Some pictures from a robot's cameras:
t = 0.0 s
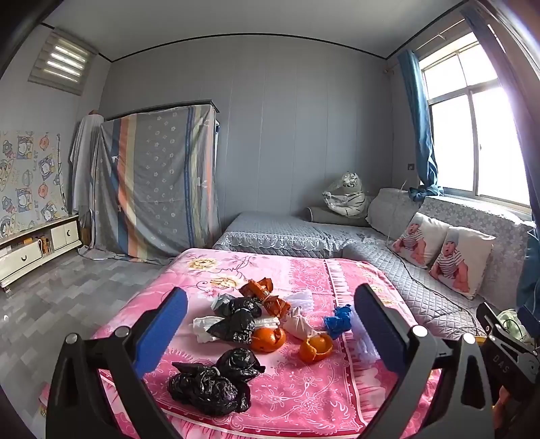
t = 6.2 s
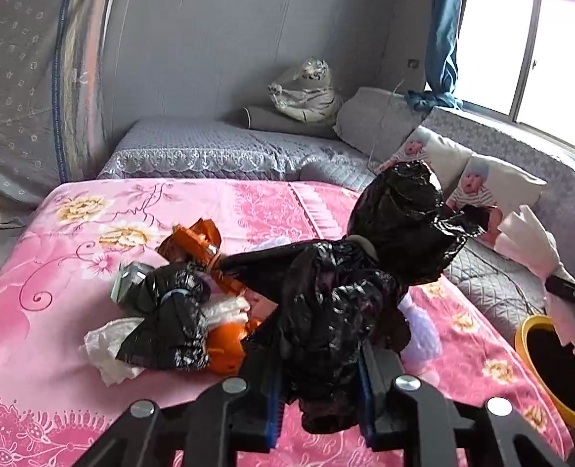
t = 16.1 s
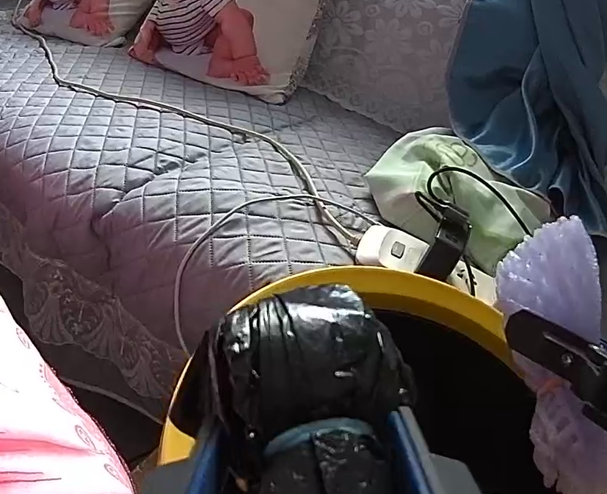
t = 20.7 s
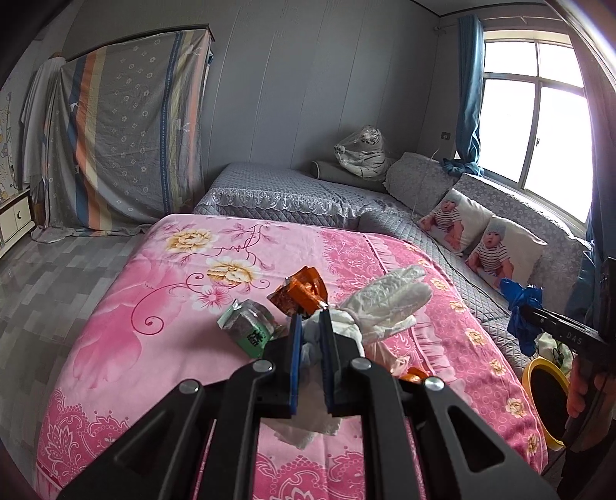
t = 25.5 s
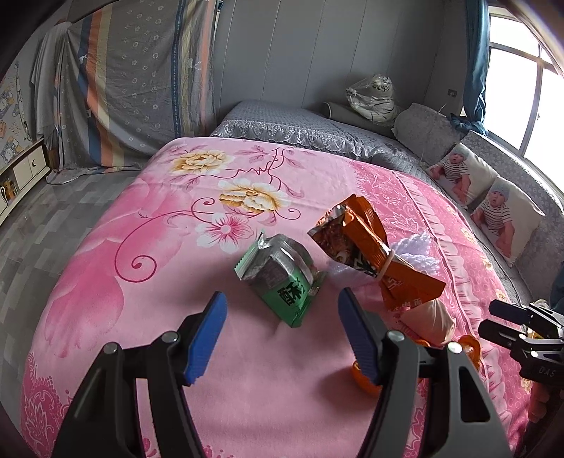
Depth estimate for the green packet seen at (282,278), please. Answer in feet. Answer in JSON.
{"result_ft": 0.6}
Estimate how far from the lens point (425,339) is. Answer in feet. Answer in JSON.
{"result_ft": 0.6}
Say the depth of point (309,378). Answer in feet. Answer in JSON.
{"result_ft": 0.5}
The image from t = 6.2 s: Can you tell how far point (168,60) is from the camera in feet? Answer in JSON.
{"result_ft": 6.0}
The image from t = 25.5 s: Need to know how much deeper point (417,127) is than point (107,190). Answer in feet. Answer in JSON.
{"result_ft": 0.9}
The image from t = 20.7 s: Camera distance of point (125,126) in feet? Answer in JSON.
{"result_ft": 3.8}
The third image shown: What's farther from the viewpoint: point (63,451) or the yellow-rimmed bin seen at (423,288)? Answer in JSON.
{"result": "yellow-rimmed bin seen at (423,288)"}
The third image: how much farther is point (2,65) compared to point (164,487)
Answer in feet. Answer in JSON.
{"result_ft": 2.0}
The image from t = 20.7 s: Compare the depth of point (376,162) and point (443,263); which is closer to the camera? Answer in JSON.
{"result": "point (443,263)"}
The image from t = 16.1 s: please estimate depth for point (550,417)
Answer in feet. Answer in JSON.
{"result_ft": 0.5}
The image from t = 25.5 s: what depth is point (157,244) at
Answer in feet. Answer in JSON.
{"result_ft": 0.7}
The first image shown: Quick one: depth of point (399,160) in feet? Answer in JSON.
{"result_ft": 7.4}
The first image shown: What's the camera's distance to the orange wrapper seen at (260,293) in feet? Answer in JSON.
{"result_ft": 1.4}
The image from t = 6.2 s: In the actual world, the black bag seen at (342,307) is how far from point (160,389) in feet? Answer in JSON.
{"result_ft": 0.7}
